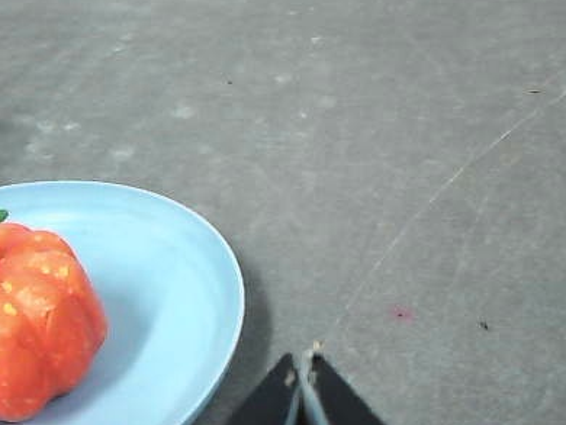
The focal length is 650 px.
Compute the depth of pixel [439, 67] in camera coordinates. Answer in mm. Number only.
510
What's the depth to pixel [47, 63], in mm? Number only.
538
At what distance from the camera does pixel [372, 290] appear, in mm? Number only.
307
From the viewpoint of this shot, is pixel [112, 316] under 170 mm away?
no
